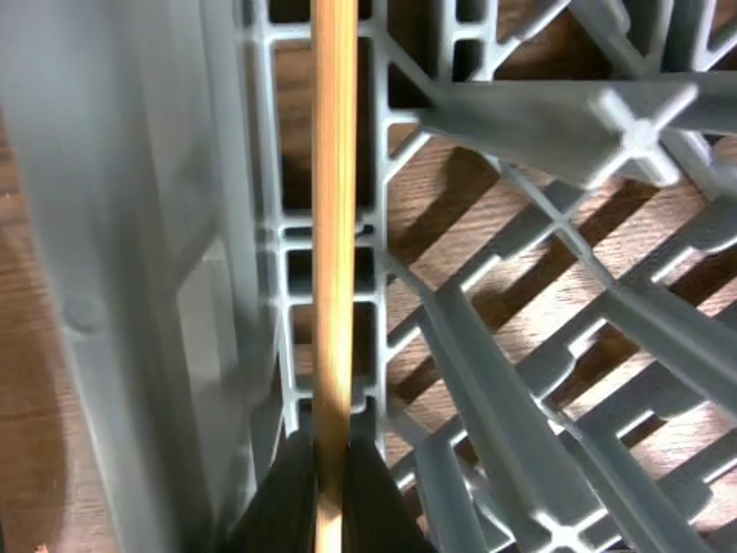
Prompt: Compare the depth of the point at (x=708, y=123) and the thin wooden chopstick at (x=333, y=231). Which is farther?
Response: My answer is the point at (x=708, y=123).

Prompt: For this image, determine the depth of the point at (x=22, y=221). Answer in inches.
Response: 5.5 inches or so.

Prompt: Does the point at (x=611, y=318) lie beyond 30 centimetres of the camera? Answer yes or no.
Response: no

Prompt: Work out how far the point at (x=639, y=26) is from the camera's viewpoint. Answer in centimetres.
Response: The depth is 12.4 centimetres.

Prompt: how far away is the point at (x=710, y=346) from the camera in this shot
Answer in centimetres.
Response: Estimated at 11.2 centimetres.

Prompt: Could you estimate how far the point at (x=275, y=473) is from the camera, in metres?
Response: Roughly 0.073 metres from the viewpoint.

